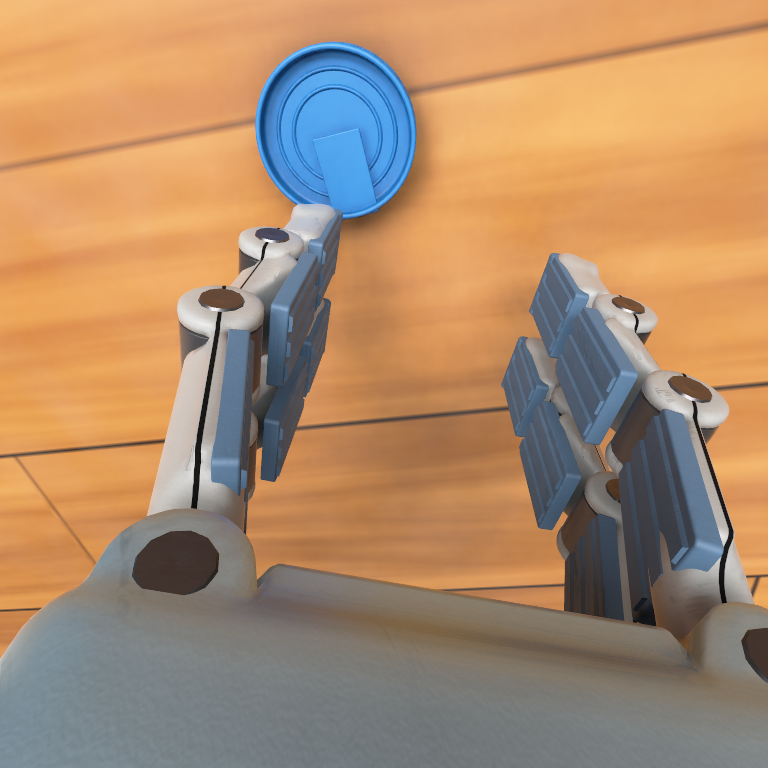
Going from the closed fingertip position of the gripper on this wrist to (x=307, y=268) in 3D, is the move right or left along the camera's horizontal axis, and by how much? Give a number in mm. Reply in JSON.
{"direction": "left", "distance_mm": 29}

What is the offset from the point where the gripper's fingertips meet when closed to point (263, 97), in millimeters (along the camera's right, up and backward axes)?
(-46, 64, 3)

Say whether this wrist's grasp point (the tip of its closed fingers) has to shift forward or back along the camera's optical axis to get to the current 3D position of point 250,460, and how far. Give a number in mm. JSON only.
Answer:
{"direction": "back", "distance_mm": 36}

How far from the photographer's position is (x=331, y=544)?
27.1 cm

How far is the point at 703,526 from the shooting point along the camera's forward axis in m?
0.070

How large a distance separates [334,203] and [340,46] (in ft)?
0.134

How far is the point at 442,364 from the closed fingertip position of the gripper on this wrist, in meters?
0.058

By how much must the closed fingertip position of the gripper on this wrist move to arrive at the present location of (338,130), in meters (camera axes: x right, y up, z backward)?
(-0.026, 0.059, -0.004)

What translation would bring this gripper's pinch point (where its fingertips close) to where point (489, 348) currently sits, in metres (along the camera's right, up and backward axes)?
(0.027, 0.000, -0.052)

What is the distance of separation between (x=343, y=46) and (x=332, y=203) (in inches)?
1.61

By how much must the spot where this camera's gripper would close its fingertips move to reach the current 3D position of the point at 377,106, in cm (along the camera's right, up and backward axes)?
(-1.4, 6.4, 0.0)

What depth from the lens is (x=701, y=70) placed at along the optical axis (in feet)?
0.477

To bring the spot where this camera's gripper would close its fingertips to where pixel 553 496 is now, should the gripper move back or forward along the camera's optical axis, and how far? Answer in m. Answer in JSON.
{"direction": "back", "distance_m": 0.026}

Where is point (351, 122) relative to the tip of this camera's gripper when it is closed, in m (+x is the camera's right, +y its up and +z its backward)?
(-0.022, 0.060, -0.002)

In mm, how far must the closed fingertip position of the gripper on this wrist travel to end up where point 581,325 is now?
42

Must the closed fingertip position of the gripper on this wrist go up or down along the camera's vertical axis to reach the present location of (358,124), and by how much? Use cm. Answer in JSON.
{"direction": "up", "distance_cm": 6.0}

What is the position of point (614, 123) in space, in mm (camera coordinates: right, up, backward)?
(67, 76, -154)

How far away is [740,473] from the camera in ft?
0.744

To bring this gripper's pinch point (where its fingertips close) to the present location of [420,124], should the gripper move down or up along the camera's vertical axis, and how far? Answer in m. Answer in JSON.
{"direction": "up", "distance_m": 0.064}

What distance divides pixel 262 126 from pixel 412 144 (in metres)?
0.043
